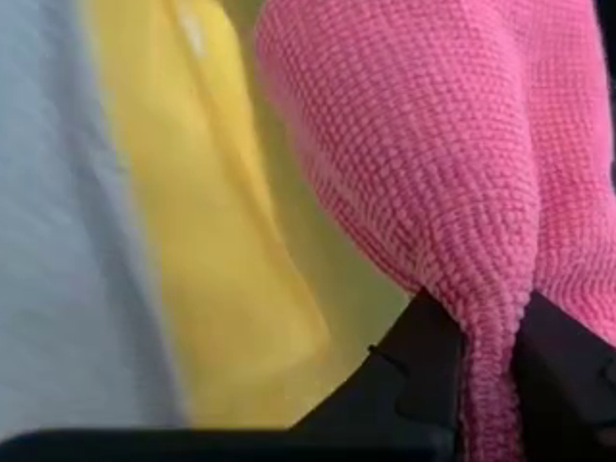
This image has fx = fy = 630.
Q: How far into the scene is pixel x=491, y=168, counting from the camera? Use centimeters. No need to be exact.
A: 9
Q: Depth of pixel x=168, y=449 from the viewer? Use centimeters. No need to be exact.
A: 4
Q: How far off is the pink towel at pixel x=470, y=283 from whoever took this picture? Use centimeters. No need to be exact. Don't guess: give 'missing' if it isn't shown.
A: 9
